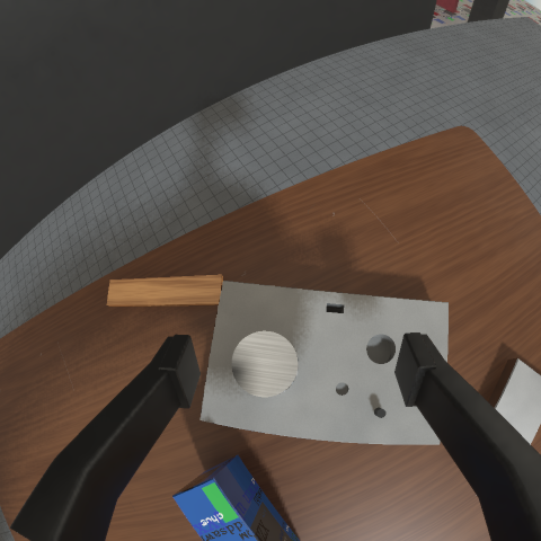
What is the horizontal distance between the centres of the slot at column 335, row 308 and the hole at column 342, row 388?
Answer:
4.5 cm.
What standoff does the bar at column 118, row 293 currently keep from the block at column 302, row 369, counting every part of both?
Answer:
0.5 cm.
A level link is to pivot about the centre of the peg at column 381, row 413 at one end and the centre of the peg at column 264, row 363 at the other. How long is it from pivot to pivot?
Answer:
6.7 cm.
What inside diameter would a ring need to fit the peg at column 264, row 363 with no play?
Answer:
3.5 cm.
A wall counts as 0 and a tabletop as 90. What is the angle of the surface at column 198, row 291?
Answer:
90 deg.
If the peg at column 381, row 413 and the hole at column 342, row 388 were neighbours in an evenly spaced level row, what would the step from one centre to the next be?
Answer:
2.4 cm.
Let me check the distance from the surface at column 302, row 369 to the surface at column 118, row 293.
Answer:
14.6 cm.
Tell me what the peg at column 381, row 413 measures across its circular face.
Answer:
0.5 cm.
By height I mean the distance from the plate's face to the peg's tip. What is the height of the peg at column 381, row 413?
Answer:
0.8 cm.
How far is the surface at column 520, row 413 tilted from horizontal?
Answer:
0 deg.
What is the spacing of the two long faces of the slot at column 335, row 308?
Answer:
0.5 cm.
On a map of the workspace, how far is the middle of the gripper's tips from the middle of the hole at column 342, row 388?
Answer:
2.6 cm.
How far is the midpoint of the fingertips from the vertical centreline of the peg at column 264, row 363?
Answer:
1.9 cm.
